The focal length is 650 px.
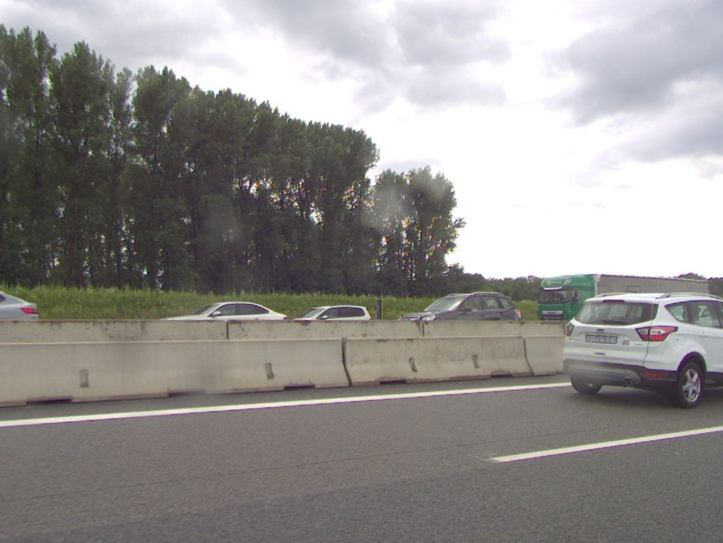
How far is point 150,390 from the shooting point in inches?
358

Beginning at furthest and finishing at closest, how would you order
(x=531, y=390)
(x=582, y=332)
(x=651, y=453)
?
1. (x=531, y=390)
2. (x=582, y=332)
3. (x=651, y=453)

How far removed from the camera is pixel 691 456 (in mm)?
6705

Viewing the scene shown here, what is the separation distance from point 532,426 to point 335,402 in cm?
267

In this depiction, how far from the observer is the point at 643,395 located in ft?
34.5

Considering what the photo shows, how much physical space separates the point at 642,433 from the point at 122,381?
6585 millimetres

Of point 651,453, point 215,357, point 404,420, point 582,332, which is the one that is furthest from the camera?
point 215,357

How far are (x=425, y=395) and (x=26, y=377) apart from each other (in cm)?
575

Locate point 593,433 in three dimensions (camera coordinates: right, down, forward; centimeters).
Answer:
(248, 170, 749)

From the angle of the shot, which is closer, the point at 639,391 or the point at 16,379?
the point at 16,379

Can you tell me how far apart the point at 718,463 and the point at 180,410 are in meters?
5.79

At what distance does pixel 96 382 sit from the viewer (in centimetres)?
867

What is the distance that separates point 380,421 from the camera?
765 centimetres

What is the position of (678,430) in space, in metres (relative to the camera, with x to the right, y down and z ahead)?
(3.57, 1.76, 8.03)

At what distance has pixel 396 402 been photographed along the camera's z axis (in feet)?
29.8

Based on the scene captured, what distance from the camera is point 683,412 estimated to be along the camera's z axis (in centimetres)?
923

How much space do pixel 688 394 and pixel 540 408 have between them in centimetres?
301

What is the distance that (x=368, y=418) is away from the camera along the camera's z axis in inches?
314

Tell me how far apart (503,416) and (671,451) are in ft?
6.44

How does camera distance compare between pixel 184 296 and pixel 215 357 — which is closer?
pixel 215 357

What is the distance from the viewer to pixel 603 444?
7.22 m

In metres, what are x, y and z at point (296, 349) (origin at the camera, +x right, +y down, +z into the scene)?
(-1.11, 1.26, 10.89)

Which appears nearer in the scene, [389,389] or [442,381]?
[389,389]
